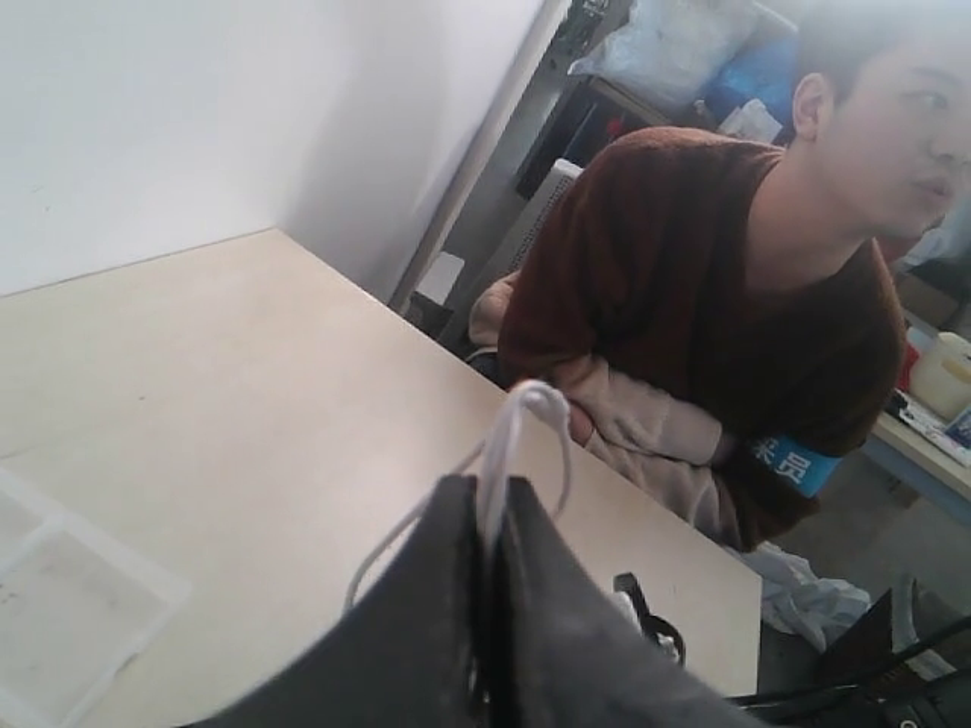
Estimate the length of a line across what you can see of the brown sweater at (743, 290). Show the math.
Actual span ≈ 38.6 cm
Opposite edges: (542, 234), (901, 334)
Span in pixels = √((901 − 542)² + (334 − 234)²) = 373 px
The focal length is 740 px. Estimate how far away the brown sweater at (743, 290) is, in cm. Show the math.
Depth = focal length × actual span ÷ span in pixels = 740 × 38.6 ÷ 373 = 76.6 cm
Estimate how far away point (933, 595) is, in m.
1.749
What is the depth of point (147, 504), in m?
0.514
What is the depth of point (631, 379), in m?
0.884
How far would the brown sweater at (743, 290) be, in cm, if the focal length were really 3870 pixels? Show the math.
Depth = focal length × actual span ÷ span in pixels = 3870 × 38.6 ÷ 373 = 400.5 cm
